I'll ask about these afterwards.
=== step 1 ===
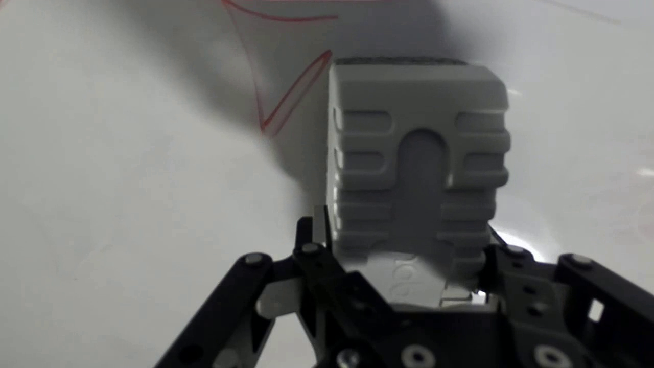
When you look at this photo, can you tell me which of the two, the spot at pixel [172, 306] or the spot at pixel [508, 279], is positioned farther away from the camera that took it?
The spot at pixel [172, 306].
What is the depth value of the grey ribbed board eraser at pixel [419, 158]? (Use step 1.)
0.119 m.
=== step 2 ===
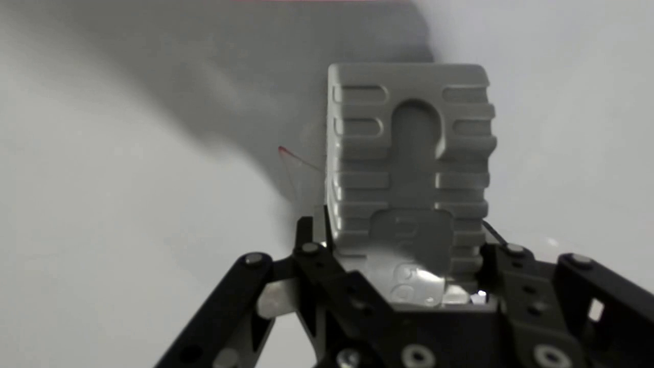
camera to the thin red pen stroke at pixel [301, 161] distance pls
0.163 m.
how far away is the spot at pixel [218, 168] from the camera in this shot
0.160 m.
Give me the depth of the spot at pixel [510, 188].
0.171 m.
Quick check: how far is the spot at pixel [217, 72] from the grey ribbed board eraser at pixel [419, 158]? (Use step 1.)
0.108 m.
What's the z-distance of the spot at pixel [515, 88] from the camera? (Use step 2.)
0.157 m.
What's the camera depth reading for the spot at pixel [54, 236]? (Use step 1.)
0.225 m.
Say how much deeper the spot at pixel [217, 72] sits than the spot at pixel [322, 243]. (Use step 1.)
0.039 m.
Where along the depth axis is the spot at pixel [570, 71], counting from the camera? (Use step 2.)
0.156 m.
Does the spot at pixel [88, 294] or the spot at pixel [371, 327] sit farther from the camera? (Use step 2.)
The spot at pixel [88, 294].
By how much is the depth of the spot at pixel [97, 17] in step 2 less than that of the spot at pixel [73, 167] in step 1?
0.062 m.
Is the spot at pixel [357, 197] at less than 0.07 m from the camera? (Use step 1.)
No.
